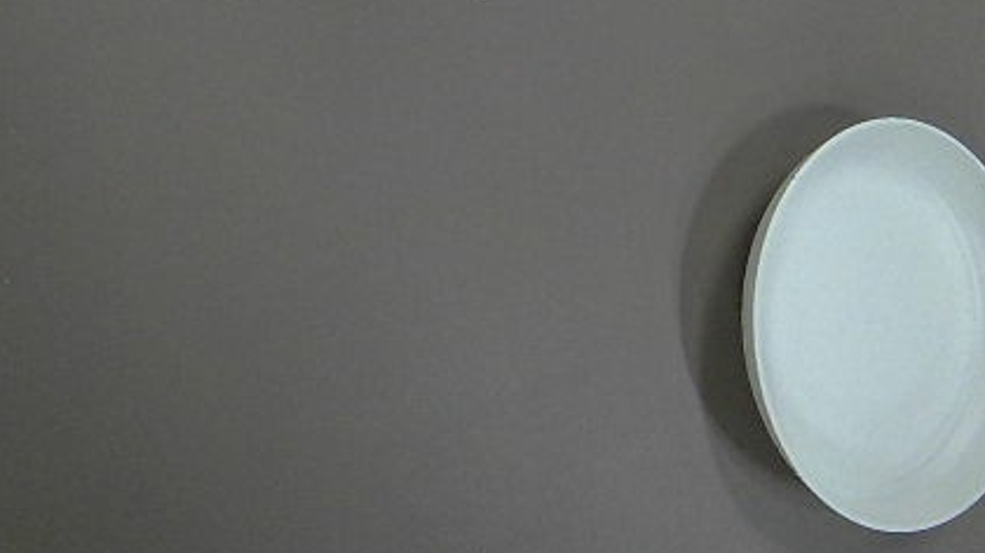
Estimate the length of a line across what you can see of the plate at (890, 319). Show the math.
Physical span ~ 19.7 cm
Edges: (891, 120), (891, 530)
Apparent span = 530 - 120 = 410 px
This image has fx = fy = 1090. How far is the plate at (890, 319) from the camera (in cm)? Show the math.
Distance = focal length * physical span / apparent span = 1090 * 19.7 / 410 = 52.4 cm
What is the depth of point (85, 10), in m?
0.402
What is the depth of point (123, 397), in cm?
39.4
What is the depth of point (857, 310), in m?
0.548
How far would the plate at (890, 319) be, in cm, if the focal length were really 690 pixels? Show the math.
Distance = focal length * physical span / apparent span = 690 * 19.7 / 410 = 33.2 cm
